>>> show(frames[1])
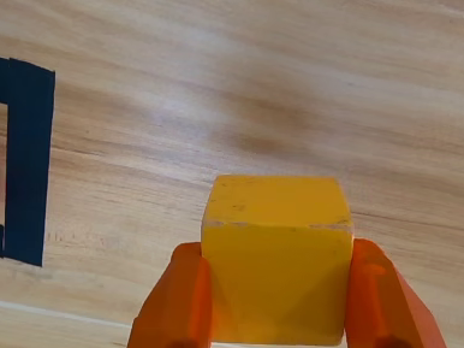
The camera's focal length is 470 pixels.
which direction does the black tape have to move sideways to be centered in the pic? right
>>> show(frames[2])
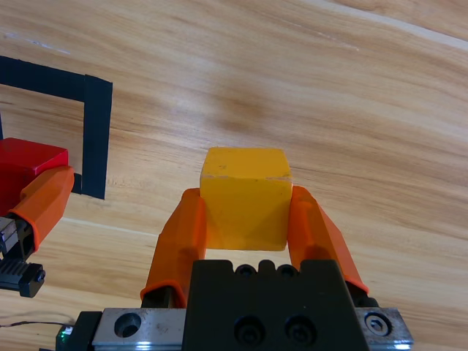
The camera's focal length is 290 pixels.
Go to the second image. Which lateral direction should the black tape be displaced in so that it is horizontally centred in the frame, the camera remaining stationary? right
